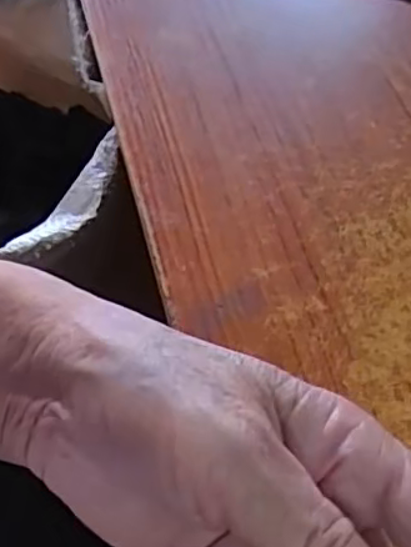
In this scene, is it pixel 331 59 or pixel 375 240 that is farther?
pixel 331 59

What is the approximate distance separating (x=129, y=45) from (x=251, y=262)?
0.17 meters

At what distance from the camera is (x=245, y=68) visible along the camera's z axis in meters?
0.41

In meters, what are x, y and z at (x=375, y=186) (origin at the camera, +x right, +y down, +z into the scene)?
(0.087, -0.044, 0.348)

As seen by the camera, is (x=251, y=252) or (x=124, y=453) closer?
(x=124, y=453)

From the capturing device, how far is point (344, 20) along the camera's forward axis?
1.392 feet

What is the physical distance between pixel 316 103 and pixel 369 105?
1.15 inches

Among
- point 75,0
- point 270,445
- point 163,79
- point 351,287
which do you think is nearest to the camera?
point 270,445

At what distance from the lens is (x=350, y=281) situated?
0.32m

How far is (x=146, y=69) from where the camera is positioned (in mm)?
405

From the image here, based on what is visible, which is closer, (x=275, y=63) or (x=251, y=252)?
(x=251, y=252)

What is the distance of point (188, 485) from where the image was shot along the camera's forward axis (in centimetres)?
17.0

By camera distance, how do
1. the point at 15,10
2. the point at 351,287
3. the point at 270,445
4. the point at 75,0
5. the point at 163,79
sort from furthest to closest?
the point at 15,10 > the point at 75,0 > the point at 163,79 > the point at 351,287 > the point at 270,445

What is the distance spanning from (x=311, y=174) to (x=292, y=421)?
0.20 metres

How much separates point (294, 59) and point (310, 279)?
15.4 cm

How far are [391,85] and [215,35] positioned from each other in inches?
4.36

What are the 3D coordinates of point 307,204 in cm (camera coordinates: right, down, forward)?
(5.2, -3.5, 34.7)

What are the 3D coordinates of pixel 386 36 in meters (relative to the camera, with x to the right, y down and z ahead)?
(0.110, -0.144, 0.411)

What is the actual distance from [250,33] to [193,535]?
30.9cm

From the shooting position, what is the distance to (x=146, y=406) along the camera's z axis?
0.581 ft

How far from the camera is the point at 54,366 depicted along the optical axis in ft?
0.65

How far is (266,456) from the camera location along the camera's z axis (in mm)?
169

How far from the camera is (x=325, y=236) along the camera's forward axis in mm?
333
